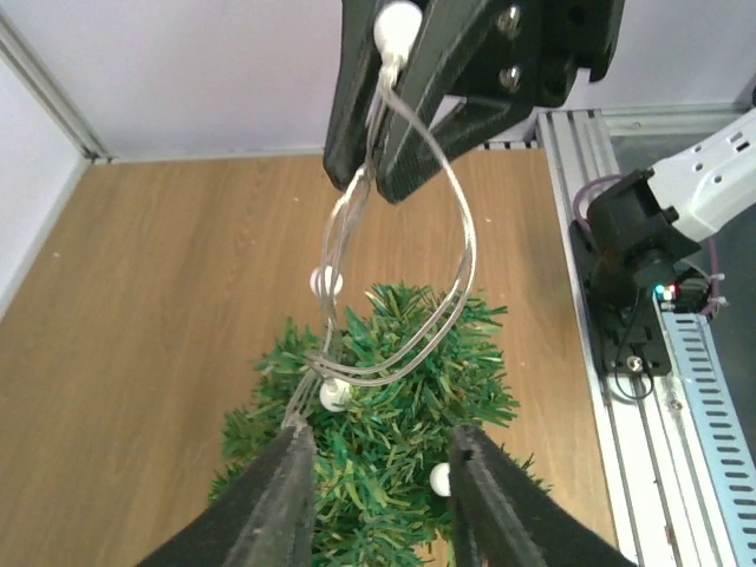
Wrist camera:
Would the gripper have to move left or right to meet the white bulb at column 334, row 390? Tell me briefly.
Going by the photo, left.
If the gripper moves 11 cm in the direction it points, is it still short of the white bulb at column 334, row 390, or not?
No.
